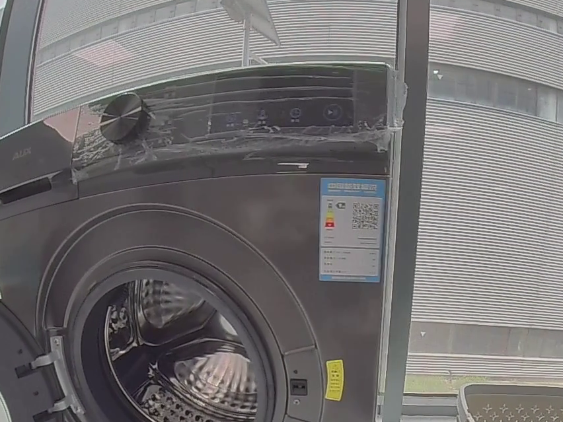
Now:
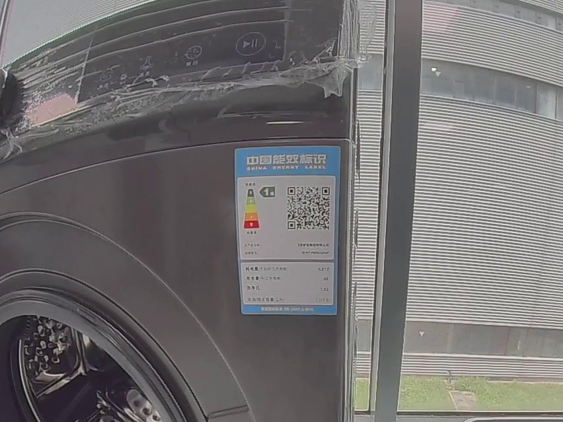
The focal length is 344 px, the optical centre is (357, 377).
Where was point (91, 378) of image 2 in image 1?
[145, 351]
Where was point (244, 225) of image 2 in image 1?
[325, 225]
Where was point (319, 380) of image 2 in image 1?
[366, 325]
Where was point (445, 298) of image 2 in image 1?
[447, 298]
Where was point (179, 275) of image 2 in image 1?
[278, 254]
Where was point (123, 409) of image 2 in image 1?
[175, 376]
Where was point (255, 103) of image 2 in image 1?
[334, 150]
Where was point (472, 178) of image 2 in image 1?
[470, 186]
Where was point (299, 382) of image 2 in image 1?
[353, 326]
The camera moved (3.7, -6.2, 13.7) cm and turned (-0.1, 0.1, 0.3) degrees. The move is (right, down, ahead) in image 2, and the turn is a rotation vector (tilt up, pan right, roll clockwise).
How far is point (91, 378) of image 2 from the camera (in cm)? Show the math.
In image 1: (145, 351)
Lens distortion: too large to triangulate
Estimated depth ≈ 57.8 cm
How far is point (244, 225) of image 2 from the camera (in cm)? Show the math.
In image 1: (325, 225)
Lens distortion: too large to triangulate
Estimated depth ≈ 20.4 cm
